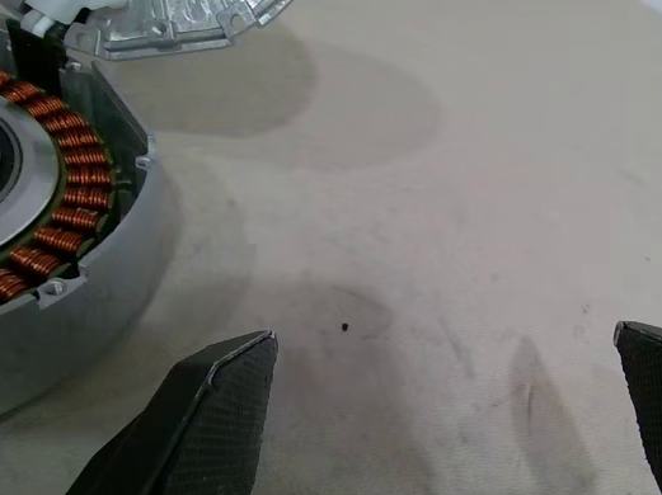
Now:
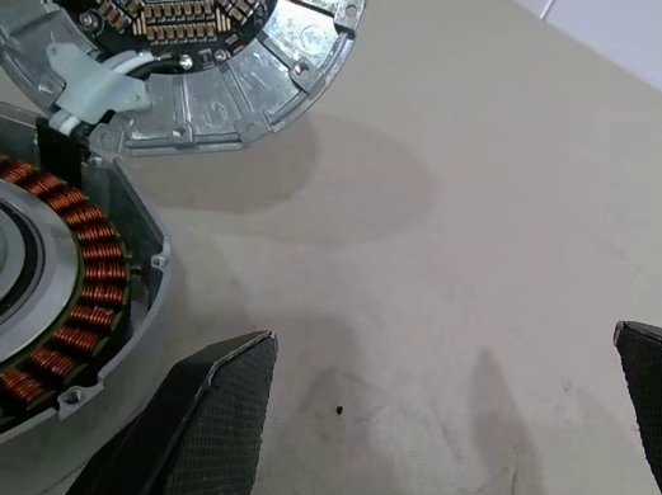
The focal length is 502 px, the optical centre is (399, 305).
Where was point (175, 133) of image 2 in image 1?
[156, 31]
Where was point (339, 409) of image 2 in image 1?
[345, 326]
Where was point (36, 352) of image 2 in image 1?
[16, 250]
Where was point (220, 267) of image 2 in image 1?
[215, 188]
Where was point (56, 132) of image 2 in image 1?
[29, 35]
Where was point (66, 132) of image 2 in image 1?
[40, 34]
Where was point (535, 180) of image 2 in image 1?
[546, 111]
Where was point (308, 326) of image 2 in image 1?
[309, 246]
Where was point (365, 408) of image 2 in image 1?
[371, 325]
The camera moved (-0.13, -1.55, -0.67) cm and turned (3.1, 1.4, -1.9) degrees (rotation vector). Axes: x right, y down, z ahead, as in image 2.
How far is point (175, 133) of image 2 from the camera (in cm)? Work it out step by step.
Same point in image 1: (156, 31)
Lens distortion: small
With the camera's turn undone = (156, 31) rotated by (-3.1, -1.4, 1.9) degrees = (156, 54)
Parallax in y = 54 - 133 = -79 px
Pixels from centre = 54 - 305 = -251 px
Depth = (focal length * move down - pixels from centre * move ahead) / parallax = (502 * (-1.55) - (-251) * (-0.67)) / (-79) = (-778.1 - 168.17) / (-79) = -946.27 / (-79) = 12.0 cm
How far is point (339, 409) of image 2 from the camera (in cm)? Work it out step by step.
Same point in image 1: (345, 326)
Lens distortion: small
With the camera's turn undone = (345, 326) rotated by (-3.1, -1.4, 1.9) degrees = (331, 351)
Parallax in y = 351 - 409 = -58 px
Pixels from centre = 351 - 305 = 46 px
Depth = (focal length * move down - pixels from centre * move ahead) / parallax = (502 * (-1.55) - 46 * (-0.67)) / (-58) = (-778.1 - (-30.82)) / (-58) = -747.28 / (-58) = 12.9 cm
